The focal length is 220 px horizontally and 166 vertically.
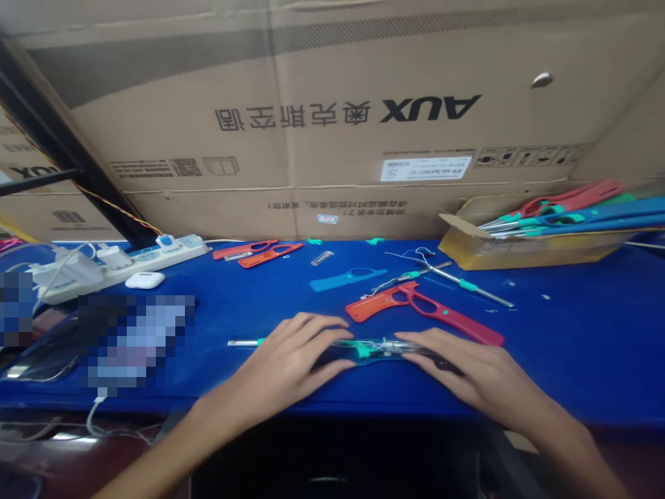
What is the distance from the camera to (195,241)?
18.52 inches

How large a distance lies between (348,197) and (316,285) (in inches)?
9.42

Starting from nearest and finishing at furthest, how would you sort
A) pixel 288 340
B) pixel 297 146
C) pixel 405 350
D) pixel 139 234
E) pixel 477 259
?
pixel 288 340 → pixel 405 350 → pixel 297 146 → pixel 477 259 → pixel 139 234

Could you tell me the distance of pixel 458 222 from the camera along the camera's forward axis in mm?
420

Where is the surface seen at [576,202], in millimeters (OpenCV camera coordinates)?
(408, -104, 421)

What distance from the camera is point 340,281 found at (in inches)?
15.99

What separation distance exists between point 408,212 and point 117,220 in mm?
641

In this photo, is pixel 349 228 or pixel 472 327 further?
pixel 349 228

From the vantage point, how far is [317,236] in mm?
531

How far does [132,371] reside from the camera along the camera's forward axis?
0.842 feet

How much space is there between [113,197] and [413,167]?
594 mm

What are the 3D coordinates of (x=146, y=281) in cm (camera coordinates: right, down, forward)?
(-34.1, 7.9, 37.5)

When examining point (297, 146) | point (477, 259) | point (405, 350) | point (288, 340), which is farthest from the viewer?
point (477, 259)

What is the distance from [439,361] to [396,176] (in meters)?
0.375

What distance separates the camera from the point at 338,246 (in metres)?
0.513

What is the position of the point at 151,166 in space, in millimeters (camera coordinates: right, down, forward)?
(-336, -203, 381)

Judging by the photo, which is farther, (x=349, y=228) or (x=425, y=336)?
(x=349, y=228)

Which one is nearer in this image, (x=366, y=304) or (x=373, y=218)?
(x=366, y=304)

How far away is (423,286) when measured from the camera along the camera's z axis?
1.384 feet

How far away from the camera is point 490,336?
324 millimetres

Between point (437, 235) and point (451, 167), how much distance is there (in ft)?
0.708

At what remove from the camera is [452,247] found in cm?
48.1

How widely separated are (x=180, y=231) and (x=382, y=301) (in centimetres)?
50.2
